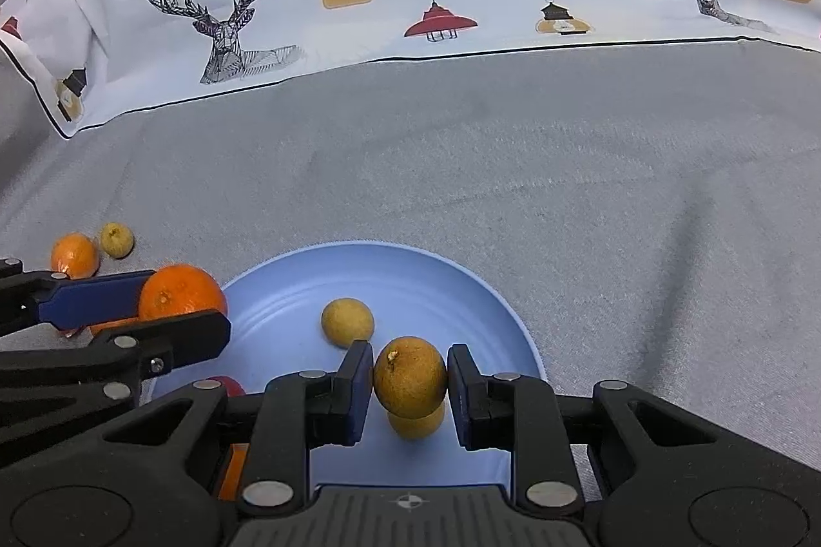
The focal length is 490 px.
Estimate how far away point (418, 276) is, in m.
0.27
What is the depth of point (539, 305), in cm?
26.9
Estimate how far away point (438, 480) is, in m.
0.21
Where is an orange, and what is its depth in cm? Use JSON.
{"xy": [177, 290], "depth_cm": 16.9}
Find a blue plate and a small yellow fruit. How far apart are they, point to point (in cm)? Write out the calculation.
Blue plate: pixel (417, 293), depth ≈ 27.0 cm
Small yellow fruit: pixel (345, 316), depth ≈ 25.2 cm
Gap in the image plane ≈ 3.9 cm
Depth gap = 27.0 - 25.2 = 1.8 cm
Total distance = sqrt(gap in the image plane^2 + depth gap^2) = sqrt(3.9^2 + 1.8^2) = 4.3 cm
